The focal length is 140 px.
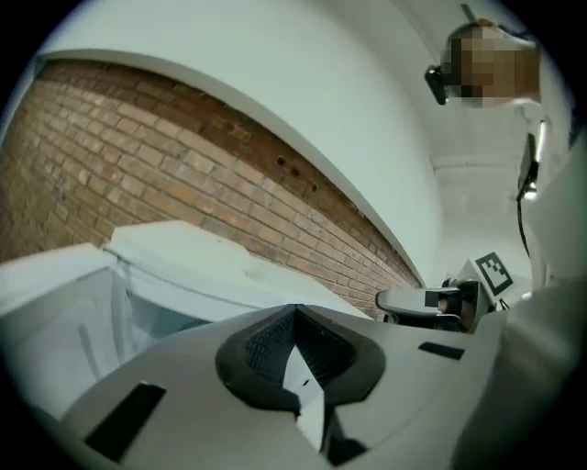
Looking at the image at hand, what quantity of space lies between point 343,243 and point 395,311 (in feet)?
2.16

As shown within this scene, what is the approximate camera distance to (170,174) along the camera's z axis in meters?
0.36

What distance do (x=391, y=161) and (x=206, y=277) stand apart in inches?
39.98

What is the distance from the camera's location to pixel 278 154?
526 millimetres

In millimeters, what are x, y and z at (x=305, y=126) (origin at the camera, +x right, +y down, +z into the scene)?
(42, -387, 416)

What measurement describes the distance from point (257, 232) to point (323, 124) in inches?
19.66

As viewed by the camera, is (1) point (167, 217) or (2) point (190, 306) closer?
(2) point (190, 306)

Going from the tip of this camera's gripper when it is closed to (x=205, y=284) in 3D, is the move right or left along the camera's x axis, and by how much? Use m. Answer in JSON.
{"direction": "left", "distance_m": 0.092}

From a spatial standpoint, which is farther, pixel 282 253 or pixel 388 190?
pixel 388 190

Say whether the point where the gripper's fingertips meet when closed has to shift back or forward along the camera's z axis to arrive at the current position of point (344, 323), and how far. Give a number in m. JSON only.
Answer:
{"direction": "back", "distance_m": 0.039}

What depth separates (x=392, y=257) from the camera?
1116 mm

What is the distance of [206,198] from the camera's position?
43.3 cm

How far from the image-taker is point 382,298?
151 millimetres

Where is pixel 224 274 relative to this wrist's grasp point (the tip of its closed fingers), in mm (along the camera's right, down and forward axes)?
(-88, -9, 36)

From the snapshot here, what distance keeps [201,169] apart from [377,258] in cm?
121.2

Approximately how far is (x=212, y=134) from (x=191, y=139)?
7.9cm

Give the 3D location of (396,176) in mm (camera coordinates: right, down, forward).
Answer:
(660, -377, 731)

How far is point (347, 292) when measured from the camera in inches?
34.00

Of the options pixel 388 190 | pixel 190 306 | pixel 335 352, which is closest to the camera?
pixel 335 352

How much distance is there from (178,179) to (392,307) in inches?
25.09

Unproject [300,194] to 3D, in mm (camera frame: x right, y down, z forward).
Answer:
(29, -183, 599)

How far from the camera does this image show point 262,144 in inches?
19.30

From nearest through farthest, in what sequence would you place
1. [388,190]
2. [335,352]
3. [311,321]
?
[335,352] → [311,321] → [388,190]

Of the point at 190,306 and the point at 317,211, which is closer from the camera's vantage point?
the point at 190,306

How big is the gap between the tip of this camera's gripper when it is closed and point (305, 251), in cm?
54.7

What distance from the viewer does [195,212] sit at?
0.42 m

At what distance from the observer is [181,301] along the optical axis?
0.331ft
